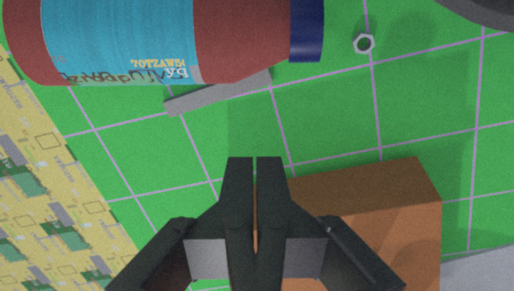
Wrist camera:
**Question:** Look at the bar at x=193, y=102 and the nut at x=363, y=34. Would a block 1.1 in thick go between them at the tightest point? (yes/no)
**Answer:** Yes.

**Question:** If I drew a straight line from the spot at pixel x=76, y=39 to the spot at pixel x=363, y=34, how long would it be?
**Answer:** ~5.0 in.

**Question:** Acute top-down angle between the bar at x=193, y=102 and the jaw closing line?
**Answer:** ~21°.

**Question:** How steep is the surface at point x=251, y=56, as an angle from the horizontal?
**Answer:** ~29°.

